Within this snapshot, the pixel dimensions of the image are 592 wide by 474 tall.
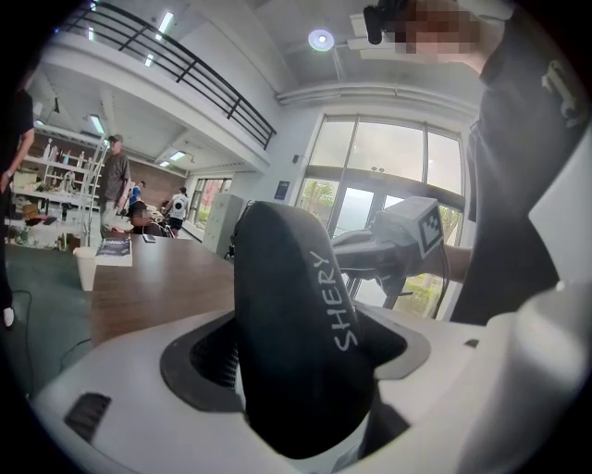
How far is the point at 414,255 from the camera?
149 millimetres

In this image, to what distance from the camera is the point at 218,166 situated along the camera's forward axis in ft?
14.145

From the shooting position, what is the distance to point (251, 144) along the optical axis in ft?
9.027

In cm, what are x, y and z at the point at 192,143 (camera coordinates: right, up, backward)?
(-285.8, 255.1, -280.4)

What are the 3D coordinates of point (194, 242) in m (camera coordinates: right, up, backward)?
(-0.984, -0.038, -1.143)

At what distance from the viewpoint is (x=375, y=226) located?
0.207m

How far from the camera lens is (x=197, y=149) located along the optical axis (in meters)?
3.121

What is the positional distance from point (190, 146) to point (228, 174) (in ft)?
5.182

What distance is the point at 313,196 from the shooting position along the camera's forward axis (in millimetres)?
3177

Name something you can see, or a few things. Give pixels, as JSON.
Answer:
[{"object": "case", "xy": [296, 325]}, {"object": "paper cup", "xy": [85, 268]}]

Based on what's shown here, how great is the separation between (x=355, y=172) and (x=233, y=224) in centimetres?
328.8

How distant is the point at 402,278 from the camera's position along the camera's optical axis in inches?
6.76

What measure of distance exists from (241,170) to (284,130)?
1.712 meters

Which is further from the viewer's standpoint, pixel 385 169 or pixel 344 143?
pixel 344 143

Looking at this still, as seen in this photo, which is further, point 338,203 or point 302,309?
point 338,203

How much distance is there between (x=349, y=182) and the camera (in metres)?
2.761

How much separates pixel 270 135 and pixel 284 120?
67.7cm

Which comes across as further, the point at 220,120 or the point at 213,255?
the point at 220,120
